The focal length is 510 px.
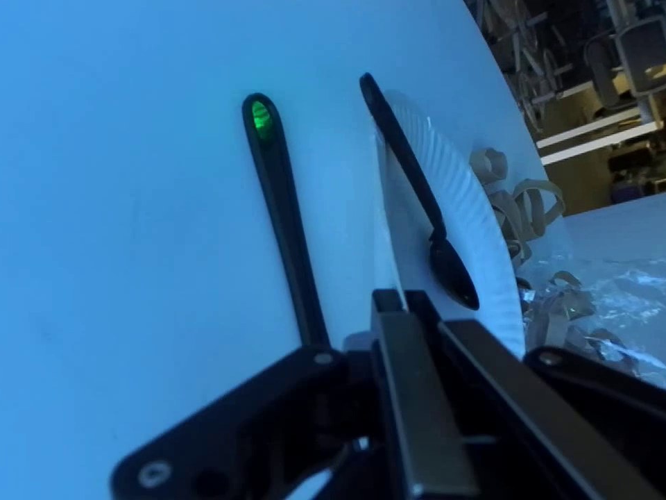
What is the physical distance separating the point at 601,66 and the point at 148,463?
4.43m

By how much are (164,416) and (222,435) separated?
0.06 metres

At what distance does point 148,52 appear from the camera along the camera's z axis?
0.17 meters

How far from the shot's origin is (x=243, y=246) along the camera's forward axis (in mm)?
181

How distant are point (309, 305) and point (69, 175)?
0.10 meters

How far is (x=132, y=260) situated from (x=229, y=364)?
47 mm

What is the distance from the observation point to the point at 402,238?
0.860 ft

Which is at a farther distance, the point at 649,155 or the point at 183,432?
the point at 649,155

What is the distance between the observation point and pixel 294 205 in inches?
8.03

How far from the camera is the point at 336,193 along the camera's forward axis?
9.19 inches

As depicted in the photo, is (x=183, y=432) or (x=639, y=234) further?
(x=639, y=234)

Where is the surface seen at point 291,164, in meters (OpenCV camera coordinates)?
(-0.017, -0.035, 0.207)

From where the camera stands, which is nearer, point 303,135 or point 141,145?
point 141,145

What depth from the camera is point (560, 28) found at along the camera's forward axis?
4.31 meters

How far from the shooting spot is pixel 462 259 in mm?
271

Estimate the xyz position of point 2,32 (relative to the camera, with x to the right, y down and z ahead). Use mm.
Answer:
(-88, -58, 133)

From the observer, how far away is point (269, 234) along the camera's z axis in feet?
0.64

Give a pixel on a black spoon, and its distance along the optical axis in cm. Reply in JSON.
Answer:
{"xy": [452, 275], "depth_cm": 27.1}
